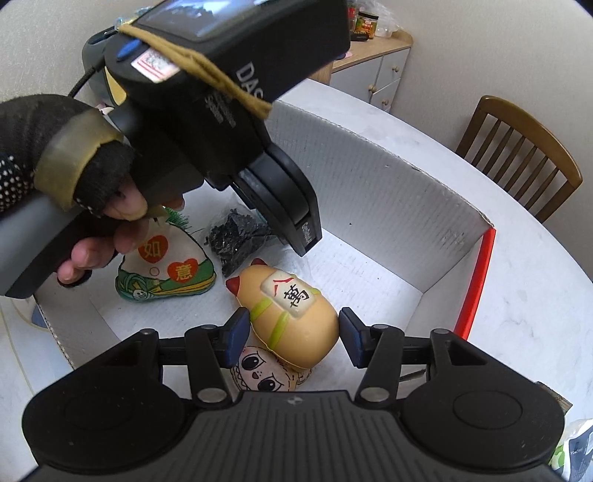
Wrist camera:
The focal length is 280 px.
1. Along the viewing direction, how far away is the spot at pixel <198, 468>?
0.034 m
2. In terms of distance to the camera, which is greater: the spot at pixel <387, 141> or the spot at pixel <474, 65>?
the spot at pixel <474, 65>
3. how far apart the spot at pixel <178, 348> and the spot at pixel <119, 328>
0.165 m
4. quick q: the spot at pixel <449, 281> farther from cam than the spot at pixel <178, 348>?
yes
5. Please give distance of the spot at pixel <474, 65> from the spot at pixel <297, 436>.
1.061 m
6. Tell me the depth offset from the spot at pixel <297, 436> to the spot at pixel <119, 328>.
0.152 m
